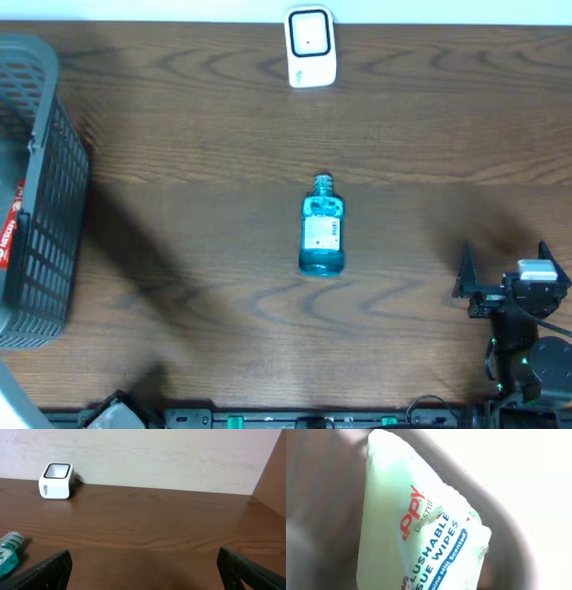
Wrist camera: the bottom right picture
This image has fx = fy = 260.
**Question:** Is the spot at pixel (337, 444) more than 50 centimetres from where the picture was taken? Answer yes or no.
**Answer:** no

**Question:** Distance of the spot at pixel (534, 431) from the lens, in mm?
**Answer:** Somewhere near 486 millimetres.

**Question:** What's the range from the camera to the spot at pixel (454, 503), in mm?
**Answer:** Somewhere near 112 millimetres.

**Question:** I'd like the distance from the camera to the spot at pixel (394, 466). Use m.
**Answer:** Close to 0.090 metres.

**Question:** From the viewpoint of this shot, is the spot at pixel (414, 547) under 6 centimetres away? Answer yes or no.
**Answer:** no

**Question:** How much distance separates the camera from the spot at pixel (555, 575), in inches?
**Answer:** The depth is 24.9 inches.

